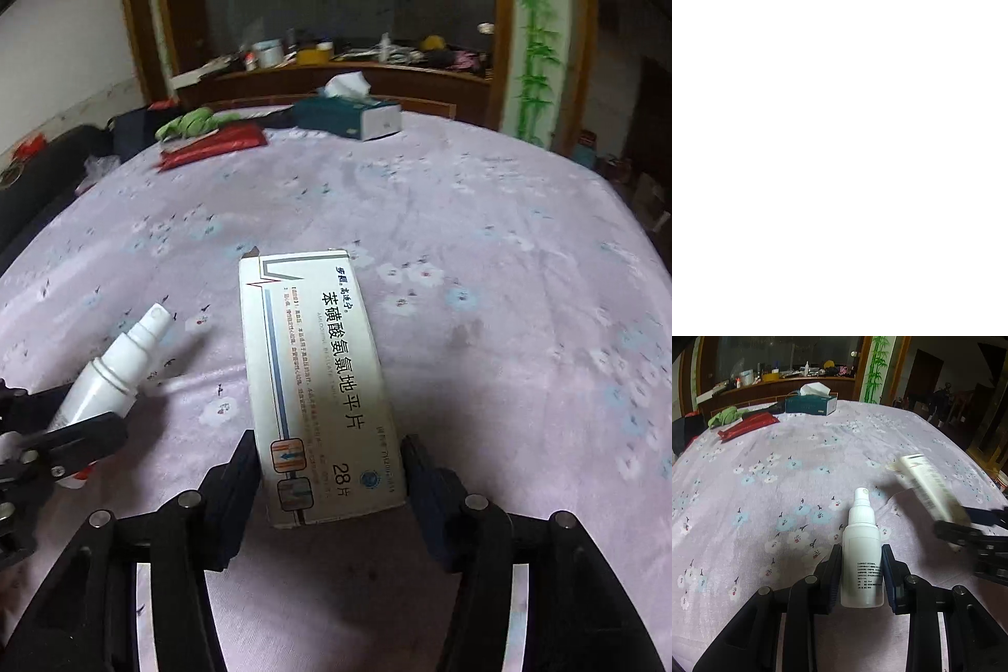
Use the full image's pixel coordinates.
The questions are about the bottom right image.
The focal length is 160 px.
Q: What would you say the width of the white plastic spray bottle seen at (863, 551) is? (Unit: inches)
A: The white plastic spray bottle seen at (863, 551): about 1 inch.
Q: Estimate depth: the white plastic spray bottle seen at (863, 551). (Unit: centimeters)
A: Its depth is about 10 centimeters.
